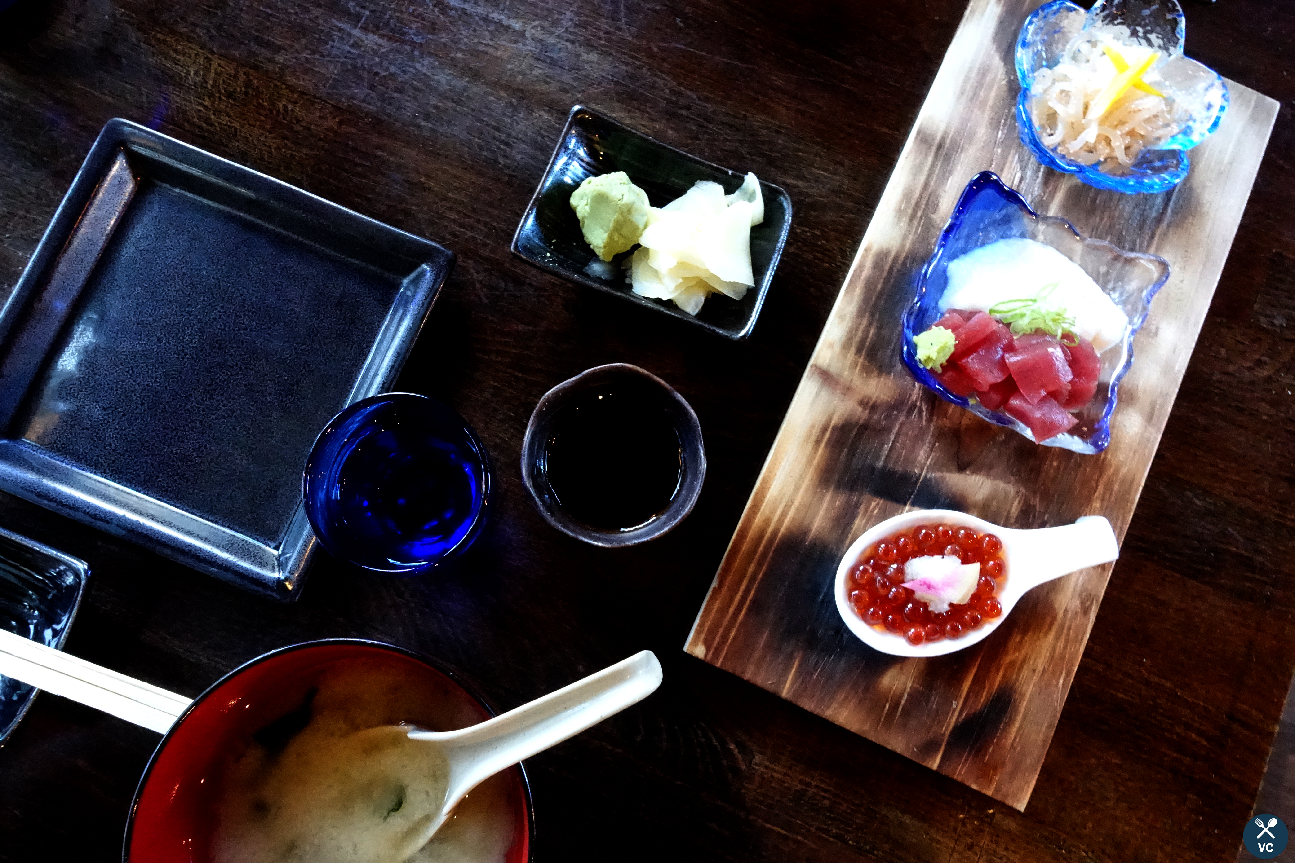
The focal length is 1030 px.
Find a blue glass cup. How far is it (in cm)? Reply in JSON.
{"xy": [396, 484], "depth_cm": 43.9}
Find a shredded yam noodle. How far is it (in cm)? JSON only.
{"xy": [1092, 126], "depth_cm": 46.3}
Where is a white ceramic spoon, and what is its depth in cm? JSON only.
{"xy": [1017, 556], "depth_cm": 44.8}
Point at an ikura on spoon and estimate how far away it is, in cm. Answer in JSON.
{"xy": [953, 577], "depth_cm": 43.0}
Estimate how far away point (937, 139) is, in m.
0.482
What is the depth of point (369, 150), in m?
0.479
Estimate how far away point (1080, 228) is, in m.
0.486
